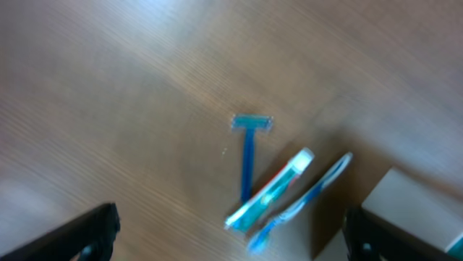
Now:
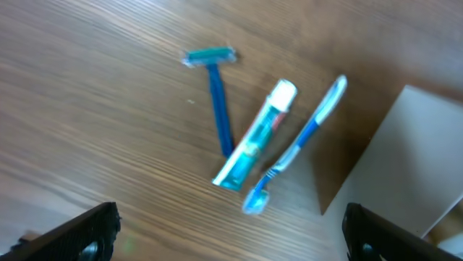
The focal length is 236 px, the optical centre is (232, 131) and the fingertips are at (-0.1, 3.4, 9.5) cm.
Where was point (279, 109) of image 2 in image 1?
[295, 171]
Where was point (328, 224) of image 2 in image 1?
out of view
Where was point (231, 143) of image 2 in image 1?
[250, 192]
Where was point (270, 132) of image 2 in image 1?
[285, 187]
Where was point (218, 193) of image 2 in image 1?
[226, 232]
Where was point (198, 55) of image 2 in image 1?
[242, 121]
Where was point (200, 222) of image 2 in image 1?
[199, 255]
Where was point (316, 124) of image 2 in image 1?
[322, 187]
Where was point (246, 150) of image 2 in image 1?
[261, 199]
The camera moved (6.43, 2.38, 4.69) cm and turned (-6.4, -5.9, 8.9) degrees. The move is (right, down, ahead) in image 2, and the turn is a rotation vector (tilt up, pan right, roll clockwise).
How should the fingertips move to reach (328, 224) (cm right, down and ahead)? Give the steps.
Same point in image 1: out of view, so can't triangulate
Estimated depth ≈ 29.7 cm
Right of the camera ≈ 12.2 cm
Down from the camera ≈ 11.9 cm
From the fingertips = (right, down, depth) - fingertips = (12.2, 11.9, 29.7) - (-0.1, 3.4, 9.5) = (12.3, 8.5, 20.2) cm
Between the fingers? no
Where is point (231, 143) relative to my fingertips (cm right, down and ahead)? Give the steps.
Same point in image 1: (250, 192)
Lens distortion: small
Without the rotation = (250, 192) rotated by (6.4, 5.9, -8.9) degrees = (281, 160)
Parallax in x = 281 - 231 = 50 px
Pixels from centre = 281 - 232 = 49 px
Depth = (focal length · move right - pixels from centre · move ahead) / parallax = (236 · 6.43 - 49 · 4.69) / 50 = (1517.48 - 229.81) / 50 = 1287.67 / 50 = 25.8 cm
Right of the camera = (x - centre x) · depth / focal length = (231 - 232) · 25.8 / 236 = -0.1 cm
Down from the camera = (y - centre y) · depth / focal length = (143 - 131) · 25.8 / 236 = 1.3 cm
From the fingertips = (right, down, depth) - fingertips = (-0.1, 1.3, 25.8) - (-0.1, 3.4, 9.5) = (0.0, -2.1, 16.3) cm
Between the fingers? no
